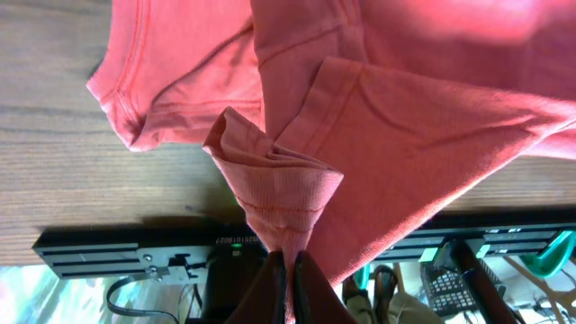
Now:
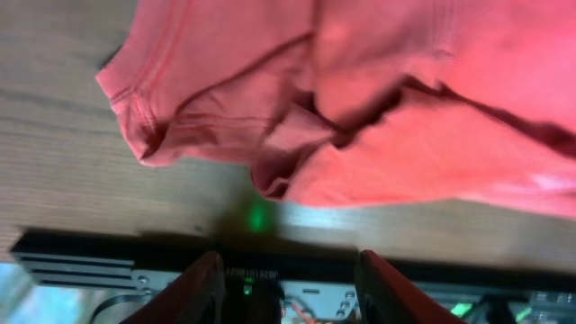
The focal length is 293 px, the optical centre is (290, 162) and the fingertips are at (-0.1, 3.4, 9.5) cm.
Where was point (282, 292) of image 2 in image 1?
[265, 252]
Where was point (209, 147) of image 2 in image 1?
[181, 129]
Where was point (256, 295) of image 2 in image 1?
[243, 257]
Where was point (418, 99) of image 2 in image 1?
[336, 69]
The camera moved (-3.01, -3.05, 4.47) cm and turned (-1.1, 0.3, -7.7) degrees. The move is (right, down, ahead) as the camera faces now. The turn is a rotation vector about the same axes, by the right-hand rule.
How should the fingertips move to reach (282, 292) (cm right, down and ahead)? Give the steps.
Same point in image 1: (265, 252)
Lens distortion: small
With the camera's turn undone = (265, 252) rotated by (1.1, -0.3, 7.7) degrees = (252, 242)
Disparity in y = 242 - 292 = -50 px
Pixels from centre = 242 - 162 = 80 px
Depth = (focal length * move down - pixels from centre * move ahead) / disparity = (293 * (-3.05) - 80 * 4.47) / (-50) = (-893.65 - 357.6) / (-50) = -1251.25 / (-50) = 25.0 cm
Right of the camera = (x - centre x) * depth / focal length = (282 - 290) * 25.0 / 293 = -0.7 cm
Down from the camera = (y - centre y) * depth / focal length = (292 - 162) * 25.0 / 293 = 11.1 cm
Offset = (right, down, depth) - fingertips = (-0.7, 11.1, 25.0) - (-0.1, 3.4, 9.5) = (-0.6, 7.7, 15.5) cm
Is that point where the fingertips would close? no
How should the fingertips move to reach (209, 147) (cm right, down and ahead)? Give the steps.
Same point in image 1: (181, 129)
Lens distortion: small
With the camera's turn undone = (181, 129) rotated by (1.1, -0.3, 7.7) degrees = (185, 109)
Disparity in y = 109 - 147 = -38 px
Pixels from centre = 109 - 162 = -53 px
Depth = (focal length * move down - pixels from centre * move ahead) / disparity = (293 * (-3.05) - (-53) * 4.47) / (-38) = (-893.65 - (-236.91)) / (-38) = -656.74 / (-38) = 17.3 cm
Right of the camera = (x - centre x) * depth / focal length = (209 - 290) * 17.3 / 293 = -4.8 cm
Down from the camera = (y - centre y) * depth / focal length = (147 - 162) * 17.3 / 293 = -0.9 cm
Offset = (right, down, depth) - fingertips = (-4.8, -0.9, 17.3) - (-0.1, 3.4, 9.5) = (-4.7, -4.3, 7.8) cm
Is that point where the fingertips would close? no
